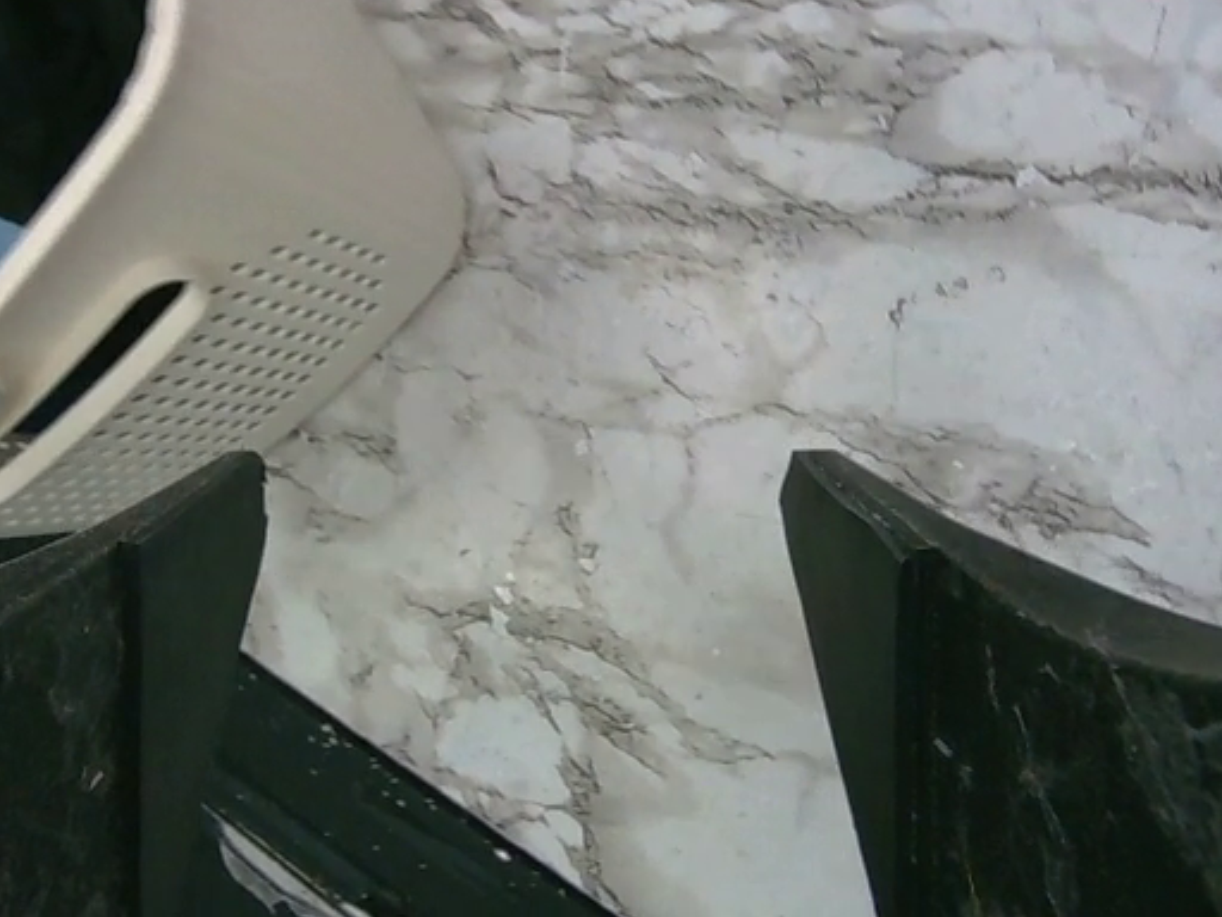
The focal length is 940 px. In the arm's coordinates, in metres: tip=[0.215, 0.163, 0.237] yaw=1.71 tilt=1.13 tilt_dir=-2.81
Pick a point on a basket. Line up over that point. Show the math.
Basket: pixel (251, 225)
Spot straight below the gripper: (758, 513)
Gap right in the image ≈ -0.125 m
Gap up in the image ≈ 0.083 m
Image right, in the arm's axes = (cos(yaw), sin(yaw)) = (cos(1.71), sin(1.71)) = (-0.139, 0.990)
Image up, in the arm's axes = (-sin(yaw), cos(yaw)) = (-0.990, -0.139)
Move = gap right * image right + gap up * image up = -0.125 * (-0.139, 0.990) + 0.083 * (-0.990, -0.139) = (-0.065, -0.135) m
Target = tip + move = (0.215, 0.163) + (-0.065, -0.135) = (0.150, 0.028) m
Length of the move = sqrt((-0.065)^2 + (-0.135)^2) = 0.150 m
Lined up before moving (within 0.02 m)? 0.150 >= 0.02, so no
